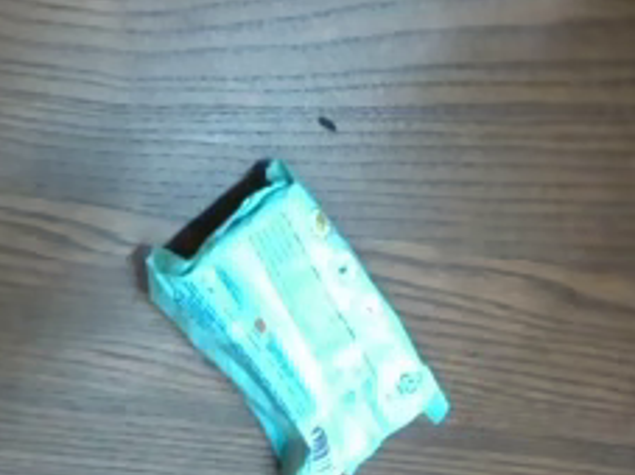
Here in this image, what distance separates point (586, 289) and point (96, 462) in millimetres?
221

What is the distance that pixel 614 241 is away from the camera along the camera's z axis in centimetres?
41.8

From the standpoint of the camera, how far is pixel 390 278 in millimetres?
387

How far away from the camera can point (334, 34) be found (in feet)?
1.22

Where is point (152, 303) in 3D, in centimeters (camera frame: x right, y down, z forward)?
(-6.6, 2.6, 35.8)

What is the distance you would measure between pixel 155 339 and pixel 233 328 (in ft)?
0.13

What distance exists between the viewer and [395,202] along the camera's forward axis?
1.263 ft

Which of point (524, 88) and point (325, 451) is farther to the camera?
point (524, 88)

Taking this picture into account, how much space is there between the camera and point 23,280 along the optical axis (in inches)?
13.48

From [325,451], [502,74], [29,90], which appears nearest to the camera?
[29,90]

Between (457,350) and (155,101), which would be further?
(457,350)

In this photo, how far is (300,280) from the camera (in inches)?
13.64

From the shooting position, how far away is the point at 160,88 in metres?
0.35

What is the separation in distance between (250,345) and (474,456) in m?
0.12

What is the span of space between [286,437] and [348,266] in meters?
0.07

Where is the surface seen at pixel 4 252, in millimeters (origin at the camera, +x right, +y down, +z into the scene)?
(-120, 6, 339)

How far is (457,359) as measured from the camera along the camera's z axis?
40.0 centimetres

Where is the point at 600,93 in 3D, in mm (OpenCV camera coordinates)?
(123, -64, 409)

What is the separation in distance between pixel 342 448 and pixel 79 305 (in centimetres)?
11.5

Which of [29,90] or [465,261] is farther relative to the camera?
[465,261]

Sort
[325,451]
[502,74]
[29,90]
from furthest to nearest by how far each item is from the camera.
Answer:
[502,74], [325,451], [29,90]

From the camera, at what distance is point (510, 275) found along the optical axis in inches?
15.90
